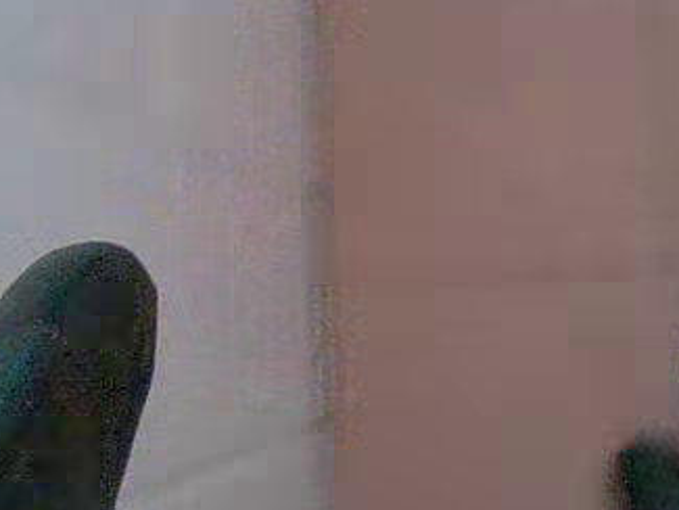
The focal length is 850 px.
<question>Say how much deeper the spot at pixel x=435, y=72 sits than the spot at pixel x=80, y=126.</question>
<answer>39 cm.</answer>
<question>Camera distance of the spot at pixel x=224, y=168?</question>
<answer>54 cm.</answer>
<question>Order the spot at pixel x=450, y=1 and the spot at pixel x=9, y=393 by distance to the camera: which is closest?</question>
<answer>The spot at pixel x=9, y=393.</answer>
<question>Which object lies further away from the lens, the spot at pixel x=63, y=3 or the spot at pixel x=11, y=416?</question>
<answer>The spot at pixel x=63, y=3.</answer>
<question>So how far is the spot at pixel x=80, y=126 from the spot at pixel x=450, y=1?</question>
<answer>48 cm.</answer>
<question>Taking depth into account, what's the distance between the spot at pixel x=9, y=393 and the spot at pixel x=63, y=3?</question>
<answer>34 cm.</answer>
